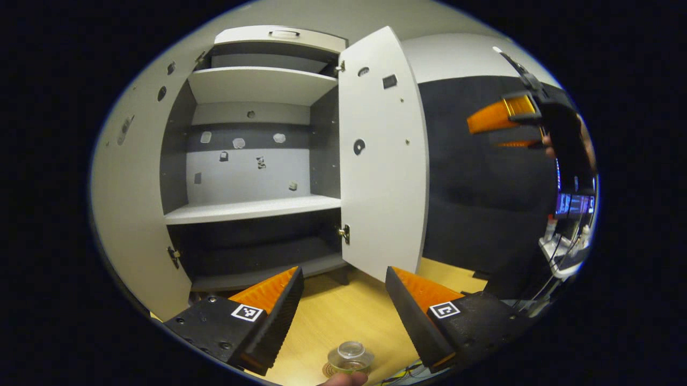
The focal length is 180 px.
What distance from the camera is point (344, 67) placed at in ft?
1.277

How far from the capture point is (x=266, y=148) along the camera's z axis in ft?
1.915

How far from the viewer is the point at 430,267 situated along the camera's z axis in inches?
21.27

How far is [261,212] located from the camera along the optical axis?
33.7cm

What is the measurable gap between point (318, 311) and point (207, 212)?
42.2 cm

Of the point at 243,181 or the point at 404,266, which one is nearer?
the point at 404,266

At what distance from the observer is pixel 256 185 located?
57.9 centimetres

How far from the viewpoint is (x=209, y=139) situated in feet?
1.458

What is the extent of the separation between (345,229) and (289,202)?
18.0 cm

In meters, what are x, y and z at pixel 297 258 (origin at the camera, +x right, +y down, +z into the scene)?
(-0.139, 0.218, 0.479)

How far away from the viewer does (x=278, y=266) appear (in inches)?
16.90

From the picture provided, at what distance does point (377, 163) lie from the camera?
337mm

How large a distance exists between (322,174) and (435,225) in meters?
0.772

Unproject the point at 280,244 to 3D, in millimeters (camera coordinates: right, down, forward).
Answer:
(-224, 201, 572)

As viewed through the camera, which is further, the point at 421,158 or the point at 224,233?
the point at 224,233

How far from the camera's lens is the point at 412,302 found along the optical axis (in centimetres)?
8.1

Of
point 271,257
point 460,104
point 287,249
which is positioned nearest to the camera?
point 271,257

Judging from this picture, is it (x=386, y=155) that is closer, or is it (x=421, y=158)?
(x=421, y=158)

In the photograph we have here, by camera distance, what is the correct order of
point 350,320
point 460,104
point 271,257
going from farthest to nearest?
point 460,104, point 271,257, point 350,320

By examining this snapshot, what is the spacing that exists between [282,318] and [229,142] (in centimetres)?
64.0

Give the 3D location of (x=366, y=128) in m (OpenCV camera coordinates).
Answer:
(0.053, -0.170, 0.350)

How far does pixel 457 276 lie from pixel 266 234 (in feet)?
2.377

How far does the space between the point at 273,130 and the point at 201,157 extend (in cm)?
30.4
